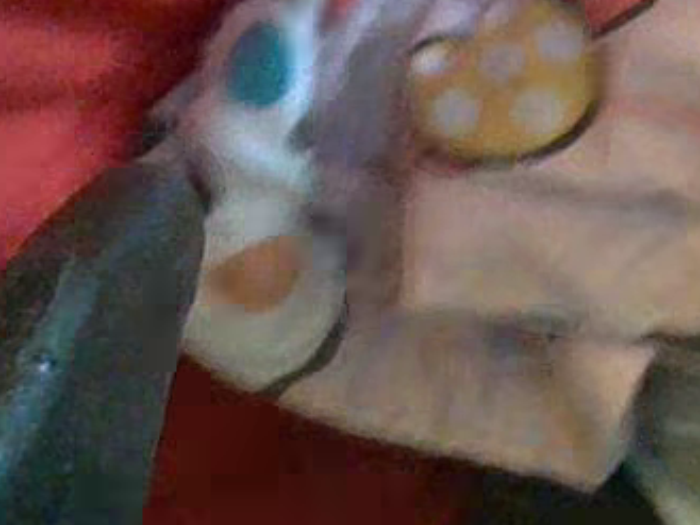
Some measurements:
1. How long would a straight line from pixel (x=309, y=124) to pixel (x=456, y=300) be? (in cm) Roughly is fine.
7cm
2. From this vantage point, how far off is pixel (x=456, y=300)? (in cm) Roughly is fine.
26cm
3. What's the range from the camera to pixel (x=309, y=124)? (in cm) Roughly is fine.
27cm
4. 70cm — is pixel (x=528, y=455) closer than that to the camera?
yes
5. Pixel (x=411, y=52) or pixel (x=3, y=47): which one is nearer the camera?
pixel (x=3, y=47)
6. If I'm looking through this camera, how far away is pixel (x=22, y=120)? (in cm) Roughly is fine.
24cm
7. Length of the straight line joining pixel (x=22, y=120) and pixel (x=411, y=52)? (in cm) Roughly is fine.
12cm
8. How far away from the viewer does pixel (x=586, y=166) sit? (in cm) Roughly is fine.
24cm
